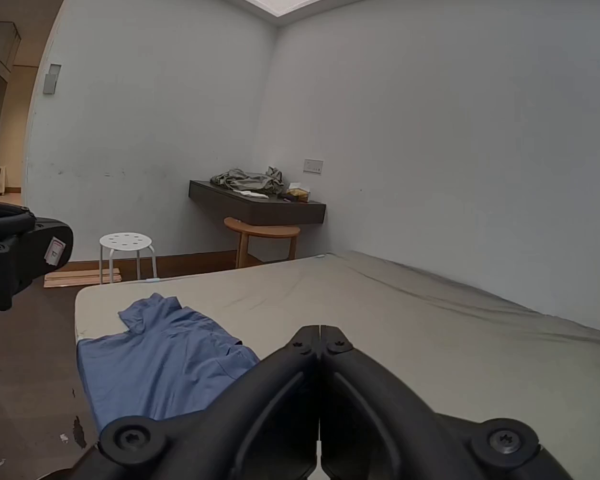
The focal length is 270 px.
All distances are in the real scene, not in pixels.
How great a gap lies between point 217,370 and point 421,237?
1.256 m

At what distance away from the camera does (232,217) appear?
162.4 centimetres

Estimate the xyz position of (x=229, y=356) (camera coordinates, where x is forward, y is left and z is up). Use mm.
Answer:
(564, 160, -262)

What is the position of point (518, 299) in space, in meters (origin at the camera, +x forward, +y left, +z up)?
(1.037, -1.073, -0.326)

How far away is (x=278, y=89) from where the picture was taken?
212.8 cm

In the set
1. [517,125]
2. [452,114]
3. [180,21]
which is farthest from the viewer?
[180,21]

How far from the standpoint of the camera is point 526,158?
959 millimetres

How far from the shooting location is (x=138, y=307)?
676 millimetres

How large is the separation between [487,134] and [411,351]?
112.8 cm

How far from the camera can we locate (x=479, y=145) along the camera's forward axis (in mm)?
1122

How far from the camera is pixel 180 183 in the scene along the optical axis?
6.660ft

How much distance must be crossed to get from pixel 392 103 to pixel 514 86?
737 millimetres

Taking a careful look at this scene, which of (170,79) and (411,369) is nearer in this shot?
(411,369)

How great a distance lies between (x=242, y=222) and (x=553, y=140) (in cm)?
171.4

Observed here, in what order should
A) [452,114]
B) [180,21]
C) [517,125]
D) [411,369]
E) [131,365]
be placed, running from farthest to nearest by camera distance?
[180,21] → [452,114] → [517,125] → [411,369] → [131,365]

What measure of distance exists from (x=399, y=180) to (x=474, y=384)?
1183 millimetres

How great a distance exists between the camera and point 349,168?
171.0 cm

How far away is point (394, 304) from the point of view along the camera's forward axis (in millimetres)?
1009

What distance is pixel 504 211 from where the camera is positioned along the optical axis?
1.071 metres

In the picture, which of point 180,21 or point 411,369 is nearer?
point 411,369

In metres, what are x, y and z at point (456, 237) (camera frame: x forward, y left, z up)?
(1.265, -0.815, 0.002)

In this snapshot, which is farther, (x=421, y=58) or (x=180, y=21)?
(x=180, y=21)

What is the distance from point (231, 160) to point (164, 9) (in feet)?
4.686
